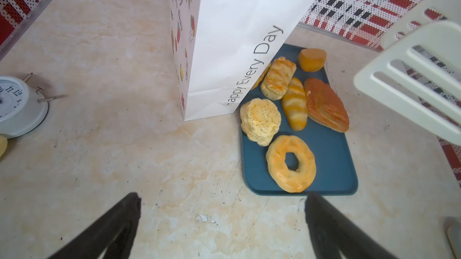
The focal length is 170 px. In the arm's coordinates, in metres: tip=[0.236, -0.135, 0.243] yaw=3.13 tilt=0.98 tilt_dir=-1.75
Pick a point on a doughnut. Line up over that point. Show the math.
Doughnut: at (291, 163)
Spot straight below the gripper: (188, 203)
Offset right in the image ≈ 0.212 m
Offset up in the image ≈ 0.070 m
Image right, in the arm's axes = (cos(yaw), sin(yaw)) = (cos(3.13), sin(3.13)) = (-1.000, 0.012)
Image up, in the arm's axes = (-sin(yaw), cos(yaw)) = (-0.012, -1.000)
Move = offset right * image right + offset up * image up = 0.212 * (-1.000, 0.012) + 0.070 * (-0.012, -1.000) = (-0.213, -0.067) m
Target = tip + move = (0.236, -0.135) + (-0.213, -0.067) = (0.023, -0.202) m
Distance to move = sqrt((-0.213)^2 + (-0.067)^2) = 0.223 m
Lined up already (within 0.02 m)? 0.223 >= 0.02, so no
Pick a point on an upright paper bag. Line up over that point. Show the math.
Upright paper bag: at (238, 34)
Spot straight below the gripper: (188, 203)
Offset right in the image ≈ 0.022 m
Offset up in the image ≈ 0.145 m
Image right, in the arm's axes = (cos(yaw), sin(yaw)) = (cos(3.13), sin(3.13)) = (-1.000, 0.012)
Image up, in the arm's axes = (-sin(yaw), cos(yaw)) = (-0.012, -1.000)
Move = offset right * image right + offset up * image up = 0.022 * (-1.000, 0.012) + 0.145 * (-0.012, -1.000) = (-0.024, -0.145) m
Target = tip + move = (0.236, -0.135) + (-0.024, -0.145) = (0.212, -0.280) m
Distance to move = sqrt((-0.024)^2 + (-0.145)^2) = 0.147 m
Lined up already (within 0.02 m)? 0.147 >= 0.02, so no
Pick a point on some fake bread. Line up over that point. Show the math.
Fake bread: at (294, 103)
Spot straight below the gripper: (188, 203)
Offset right in the image ≈ 0.220 m
Offset up in the image ≈ 0.190 m
Image right, in the arm's axes = (cos(yaw), sin(yaw)) = (cos(3.13), sin(3.13)) = (-1.000, 0.012)
Image up, in the arm's axes = (-sin(yaw), cos(yaw)) = (-0.012, -1.000)
Move = offset right * image right + offset up * image up = 0.220 * (-1.000, 0.012) + 0.190 * (-0.012, -1.000) = (-0.222, -0.187) m
Target = tip + move = (0.236, -0.135) + (-0.222, -0.187) = (0.014, -0.322) m
Distance to move = sqrt((-0.222)^2 + (-0.187)^2) = 0.290 m
Lined up already (within 0.02 m)? 0.290 >= 0.02, so no
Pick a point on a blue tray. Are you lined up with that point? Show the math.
Blue tray: at (330, 155)
Spot straight below the gripper: (188, 203)
Offset right in the image ≈ 0.320 m
Offset up in the image ≈ 0.091 m
Image right, in the arm's axes = (cos(yaw), sin(yaw)) = (cos(3.13), sin(3.13)) = (-1.000, 0.012)
Image up, in the arm's axes = (-sin(yaw), cos(yaw)) = (-0.012, -1.000)
Move = offset right * image right + offset up * image up = 0.320 * (-1.000, 0.012) + 0.091 * (-0.012, -1.000) = (-0.321, -0.087) m
Target = tip + move = (0.236, -0.135) + (-0.321, -0.087) = (-0.085, -0.222) m
Distance to move = sqrt((-0.321)^2 + (-0.087)^2) = 0.333 m
Lined up (within 0.02 m)? 0.333 >= 0.02, so no
